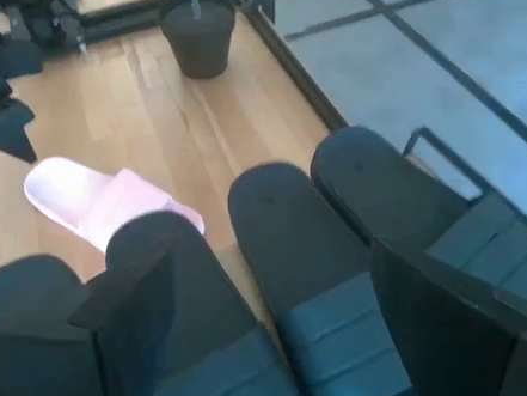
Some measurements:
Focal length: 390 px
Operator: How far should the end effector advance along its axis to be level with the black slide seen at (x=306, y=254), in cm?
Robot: Around 15.1 cm
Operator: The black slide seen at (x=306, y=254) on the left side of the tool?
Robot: Nope
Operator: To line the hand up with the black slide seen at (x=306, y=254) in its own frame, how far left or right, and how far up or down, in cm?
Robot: Right: 3.7 cm, then down: 8.0 cm
